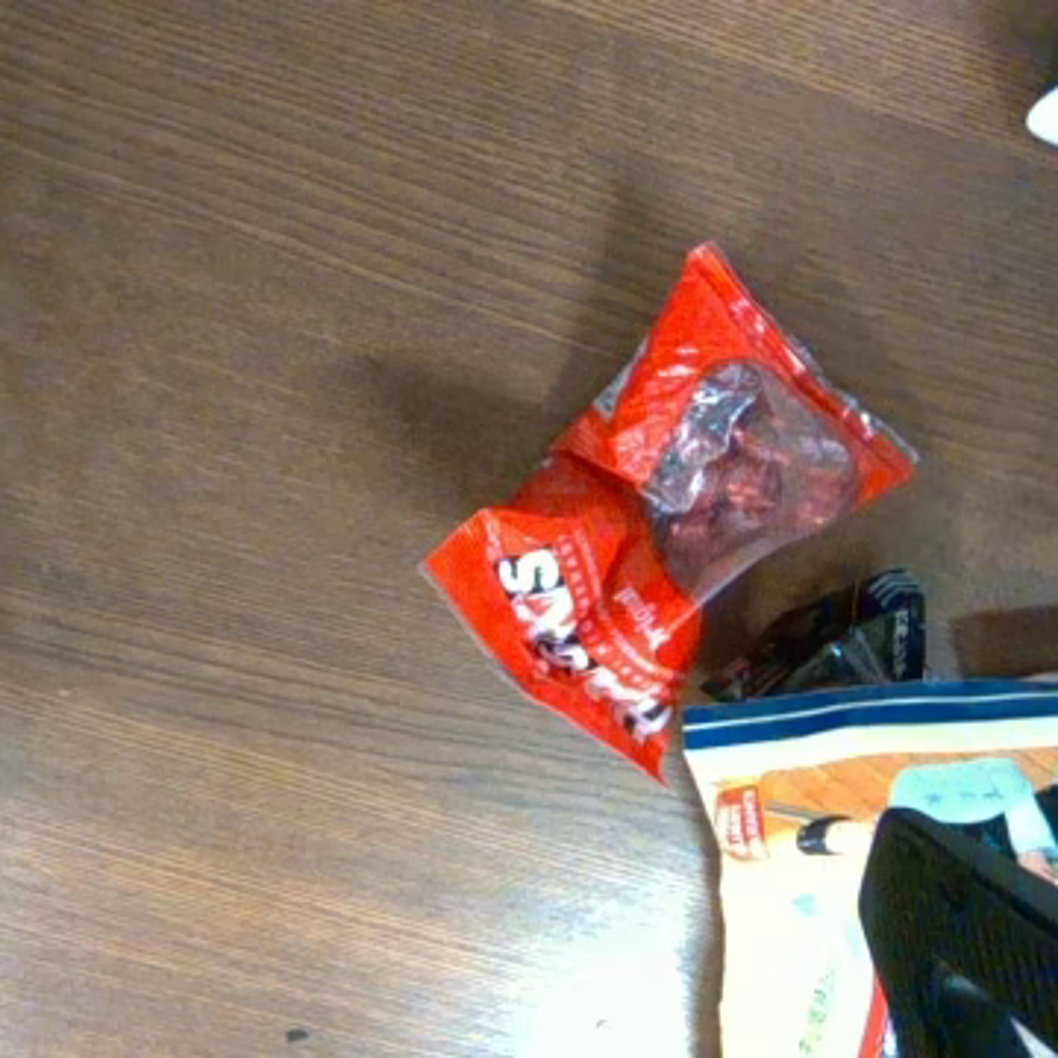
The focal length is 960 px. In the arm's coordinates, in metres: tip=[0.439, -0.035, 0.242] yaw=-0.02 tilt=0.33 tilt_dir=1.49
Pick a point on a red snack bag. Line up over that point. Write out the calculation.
Red snack bag: at (724, 454)
Going straight down, the gripper lands at: (383, 537)
Error right in the picture ≈ 0.109 m
Error up in the picture ≈ 0.033 m
Picture right, in the arm's axes = (cos(yaw), sin(yaw)) = (cos(-0.02), sin(-0.02)) = (1.000, -0.020)
Picture up, in the arm's axes = (-sin(yaw), cos(yaw)) = (0.020, 1.000)
Move = error right × picture right + error up × picture up = 0.109 × (1.000, -0.020) + 0.033 × (0.020, 1.000) = (0.110, 0.031) m
Goal = tip + move = (0.439, -0.035) + (0.110, 0.031) = (0.549, -0.004) m
Distance to move = √(0.110² + 0.031²) = 0.114 m
Lined up before moving (within 0.02 m)? 0.114 ≥ 0.02, so no
